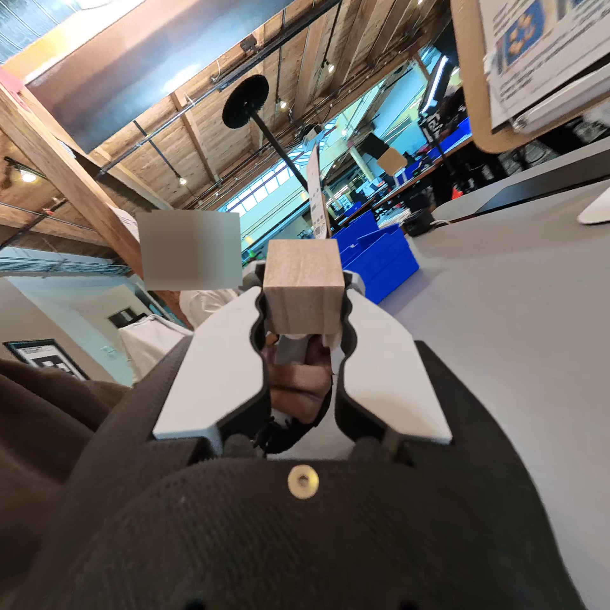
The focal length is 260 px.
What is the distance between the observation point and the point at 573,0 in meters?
0.210

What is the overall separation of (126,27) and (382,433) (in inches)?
116.70

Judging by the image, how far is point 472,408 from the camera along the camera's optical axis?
70 mm

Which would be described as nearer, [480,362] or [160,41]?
[480,362]

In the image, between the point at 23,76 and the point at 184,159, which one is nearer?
the point at 23,76

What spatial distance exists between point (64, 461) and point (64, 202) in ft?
13.406

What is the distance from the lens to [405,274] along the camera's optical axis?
1.673 feet

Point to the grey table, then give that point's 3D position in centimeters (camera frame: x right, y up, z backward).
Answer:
(495, 313), at (20.4, -0.9, -27.4)

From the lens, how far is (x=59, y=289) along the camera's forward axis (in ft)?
12.599

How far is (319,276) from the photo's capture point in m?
0.126

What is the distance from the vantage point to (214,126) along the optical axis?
178.74 inches

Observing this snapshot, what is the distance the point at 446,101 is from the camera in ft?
7.645

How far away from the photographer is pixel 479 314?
0.290m

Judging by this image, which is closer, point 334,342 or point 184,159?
point 334,342

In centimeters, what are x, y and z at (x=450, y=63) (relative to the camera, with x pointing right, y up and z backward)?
(91.6, 152.8, -161.7)

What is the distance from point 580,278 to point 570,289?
0.016m

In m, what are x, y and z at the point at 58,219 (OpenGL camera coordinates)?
(-3.692, 1.280, -3.840)

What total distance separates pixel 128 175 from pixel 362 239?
4.355 m
